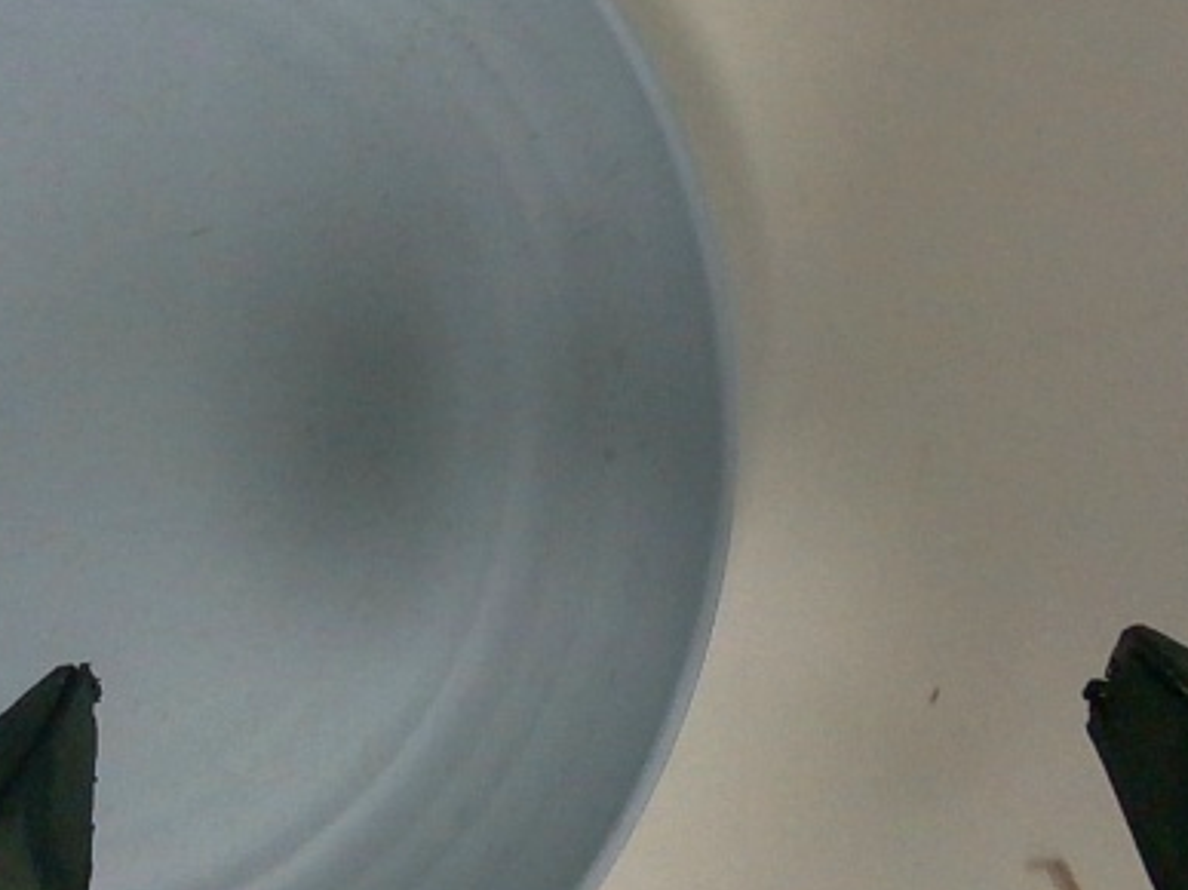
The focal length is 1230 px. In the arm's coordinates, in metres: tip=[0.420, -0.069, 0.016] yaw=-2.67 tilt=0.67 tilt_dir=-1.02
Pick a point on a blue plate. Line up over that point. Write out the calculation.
Blue plate: pixel (47, 385)
Spot straight below the gripper: (527, 631)
Gap right in the picture ≈ -0.077 m
Gap up in the picture ≈ 0.037 m
Picture right, in the arm's axes = (cos(yaw), sin(yaw)) = (cos(-2.67), sin(-2.67)) = (-0.891, -0.454)
Picture up, in the arm's axes = (-sin(yaw), cos(yaw)) = (0.454, -0.891)
Move = gap right × picture right + gap up × picture up = -0.077 × (-0.891, -0.454) + 0.037 × (0.454, -0.891) = (0.085, 0.002) m
New position = tip + move = (0.420, -0.069) + (0.085, 0.002) = (0.505, -0.067) m
Length of the move = √(0.085² + 0.002²) = 0.085 m
Already lined up (within 0.02 m)? 0.085 ≥ 0.02, so no
